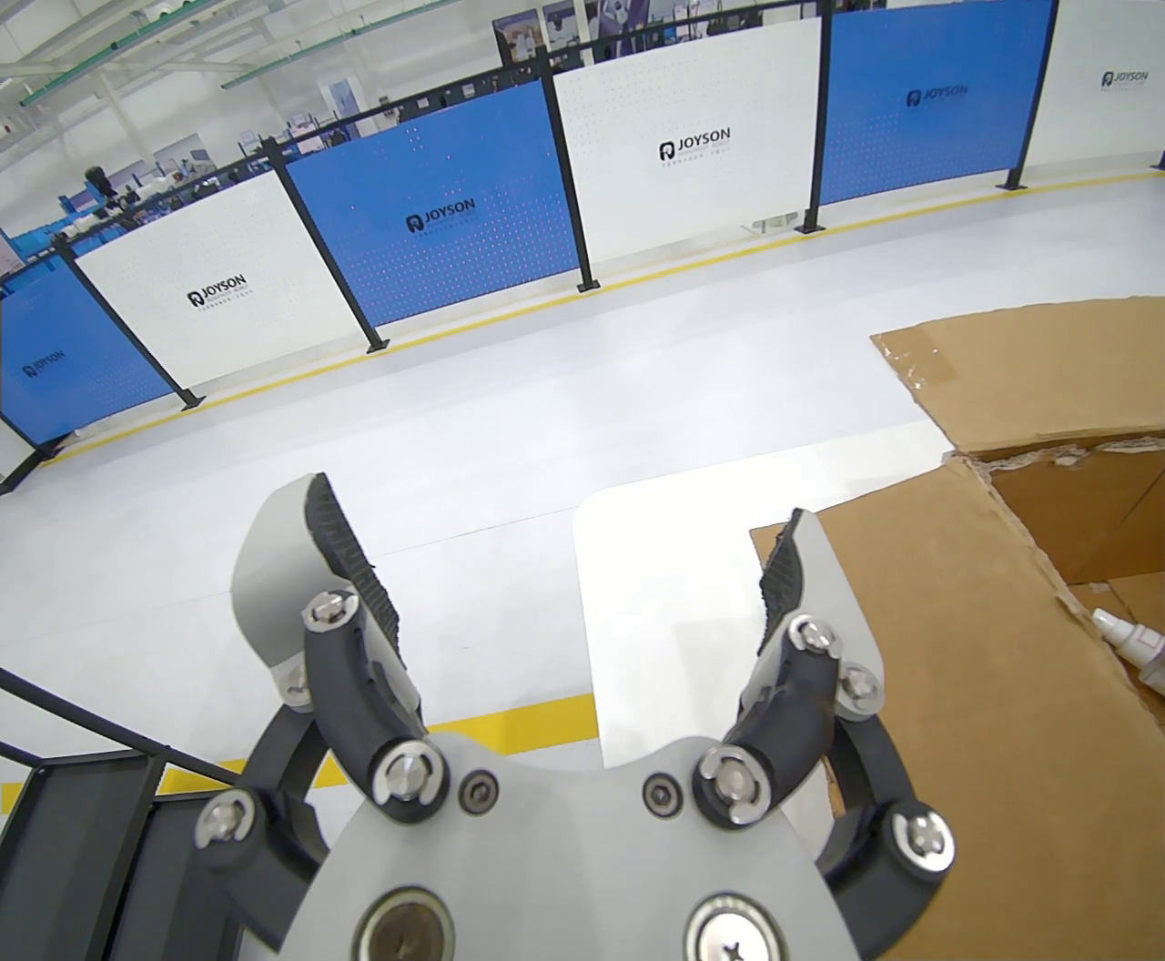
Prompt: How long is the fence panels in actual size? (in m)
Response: 1.40

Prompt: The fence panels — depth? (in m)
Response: 2.46

